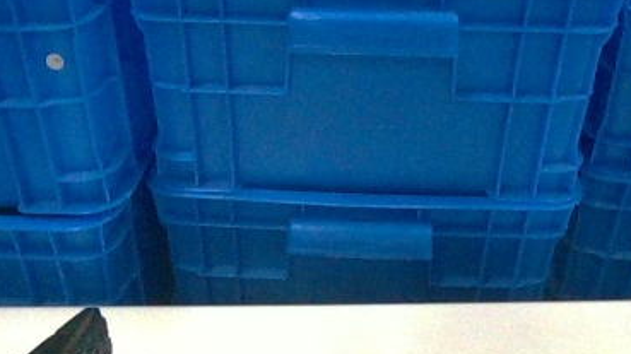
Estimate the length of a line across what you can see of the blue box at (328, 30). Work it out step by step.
Actual size ~ 29.1 cm
Opposite edges: (141, 25), (606, 38)
Apparent size = sqrt((606 - 141)**2 + (38 - 25)**2) = 465 px
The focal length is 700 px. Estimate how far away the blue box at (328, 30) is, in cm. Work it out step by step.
Distance from the camera = focal length * actual size / apparent size = 700 * 29.1 / 465 = 43.8 cm
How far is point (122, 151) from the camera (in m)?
0.47
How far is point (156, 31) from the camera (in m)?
0.44
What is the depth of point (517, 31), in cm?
42.4
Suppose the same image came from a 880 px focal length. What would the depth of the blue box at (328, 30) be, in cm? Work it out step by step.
Distance from the camera = focal length * actual size / apparent size = 880 * 29.1 / 465 = 55.1 cm
